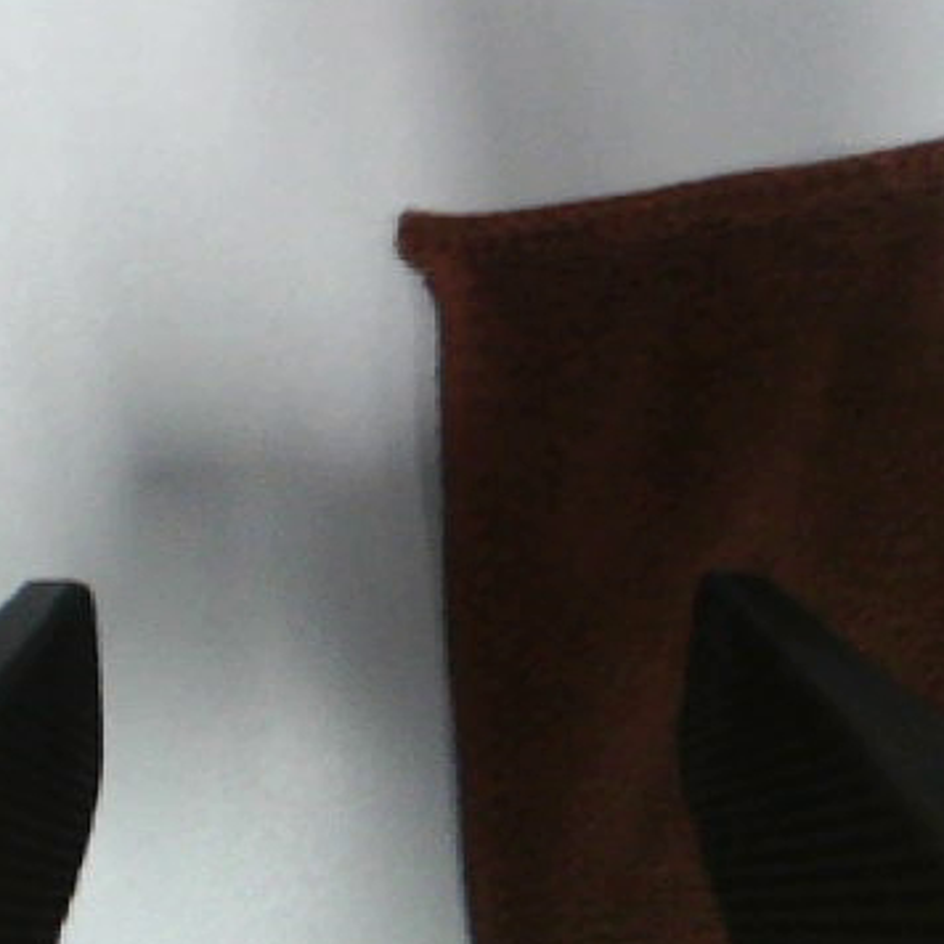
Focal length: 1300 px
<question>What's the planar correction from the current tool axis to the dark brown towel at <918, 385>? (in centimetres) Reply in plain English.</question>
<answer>Move the gripper 6.2 centimetres right and 1.3 centimetres up.</answer>
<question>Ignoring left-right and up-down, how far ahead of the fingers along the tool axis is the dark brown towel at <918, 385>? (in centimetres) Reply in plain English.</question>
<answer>Something like 3.6 centimetres.</answer>
